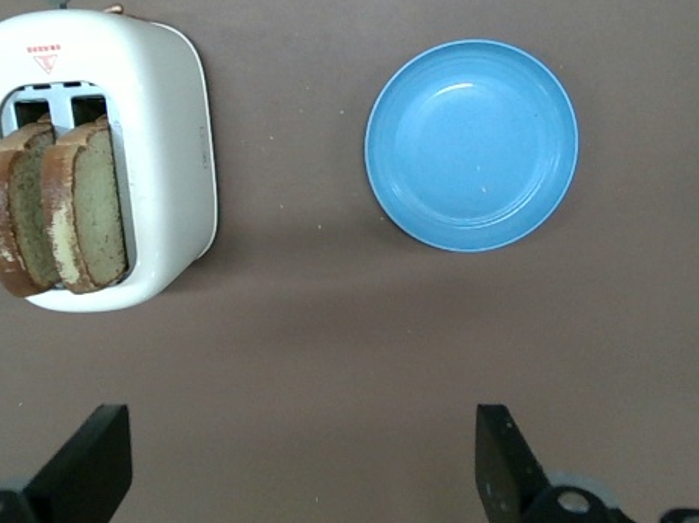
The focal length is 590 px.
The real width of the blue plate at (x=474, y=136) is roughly 0.198 meters.
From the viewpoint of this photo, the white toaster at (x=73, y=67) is 0.405 meters away.
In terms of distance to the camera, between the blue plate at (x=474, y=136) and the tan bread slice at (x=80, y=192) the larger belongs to the blue plate.
